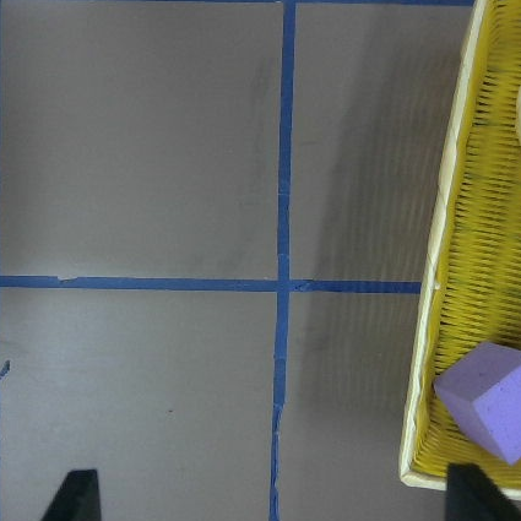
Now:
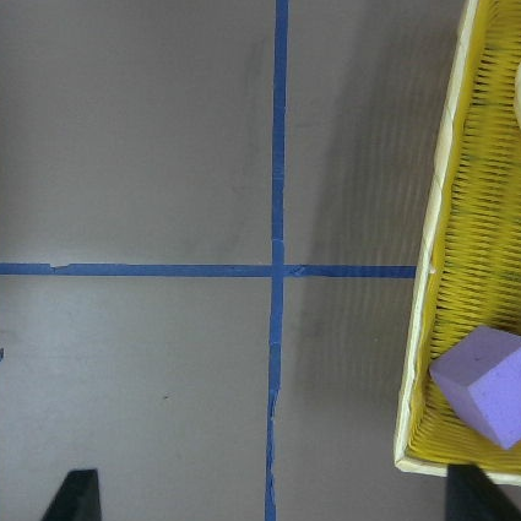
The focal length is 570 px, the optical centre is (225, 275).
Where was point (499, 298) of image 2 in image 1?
[501, 314]
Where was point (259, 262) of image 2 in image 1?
[265, 277]
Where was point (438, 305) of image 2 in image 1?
[442, 321]
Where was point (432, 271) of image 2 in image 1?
[436, 287]
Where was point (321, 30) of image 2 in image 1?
[327, 50]
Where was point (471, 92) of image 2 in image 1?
[473, 112]
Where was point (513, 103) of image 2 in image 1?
[514, 124]
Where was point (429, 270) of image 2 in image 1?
[434, 286]
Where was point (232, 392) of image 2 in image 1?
[237, 406]
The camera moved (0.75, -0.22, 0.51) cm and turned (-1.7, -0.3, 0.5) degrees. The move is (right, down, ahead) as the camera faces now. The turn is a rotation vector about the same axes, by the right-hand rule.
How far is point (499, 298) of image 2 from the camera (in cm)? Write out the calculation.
Match in image 1: (501, 314)
Lens distortion: small
Corrected for the turn = (501, 314) rotated by (1.7, 0.3, -0.5) degrees = (505, 295)
Disparity in x = 505 - 499 = 6 px, too small to triangulate
Depth by eye ≈ 46.6 cm
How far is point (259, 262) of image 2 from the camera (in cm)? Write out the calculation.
Match in image 1: (265, 277)
Lens distortion: small
Corrected for the turn = (265, 277) rotated by (1.7, 0.3, -0.5) degrees = (268, 260)
Disparity in x = 268 - 259 = 9 px, too small to triangulate
Depth by eye ≈ 46.9 cm
